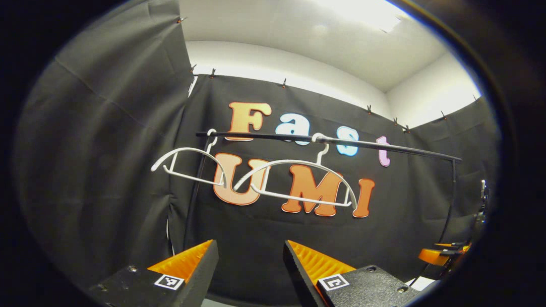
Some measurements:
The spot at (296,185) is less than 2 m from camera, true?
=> yes
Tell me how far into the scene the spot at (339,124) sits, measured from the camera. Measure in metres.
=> 1.033 m
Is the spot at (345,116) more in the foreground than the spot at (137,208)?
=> no
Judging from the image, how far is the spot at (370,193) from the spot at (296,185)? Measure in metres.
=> 0.538 m
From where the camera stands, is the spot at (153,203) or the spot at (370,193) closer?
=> the spot at (153,203)
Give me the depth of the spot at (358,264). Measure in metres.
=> 0.738 m
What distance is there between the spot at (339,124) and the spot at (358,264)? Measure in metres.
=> 1.133 m
